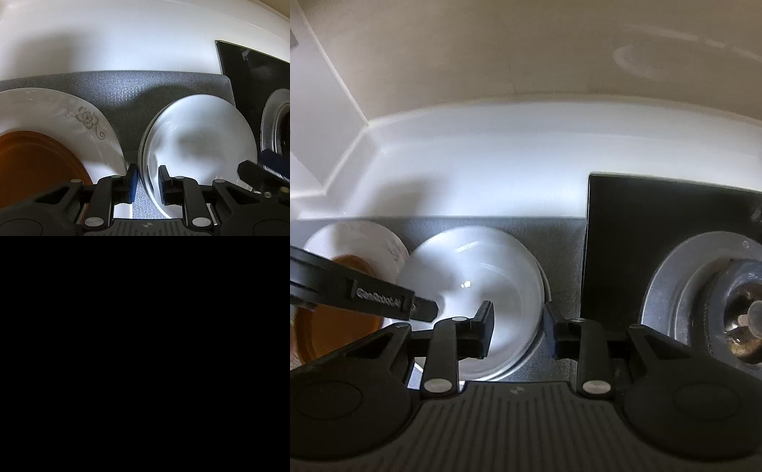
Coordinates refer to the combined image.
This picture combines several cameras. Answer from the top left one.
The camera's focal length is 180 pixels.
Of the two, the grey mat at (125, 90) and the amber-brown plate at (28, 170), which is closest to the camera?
The amber-brown plate
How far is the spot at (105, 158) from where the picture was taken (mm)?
Around 162 mm
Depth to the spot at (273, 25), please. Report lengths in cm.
Around 28.8 cm
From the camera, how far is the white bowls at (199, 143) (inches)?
Around 6.6 in
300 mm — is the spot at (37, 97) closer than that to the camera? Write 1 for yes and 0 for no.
1
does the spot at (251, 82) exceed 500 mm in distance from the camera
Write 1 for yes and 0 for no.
0
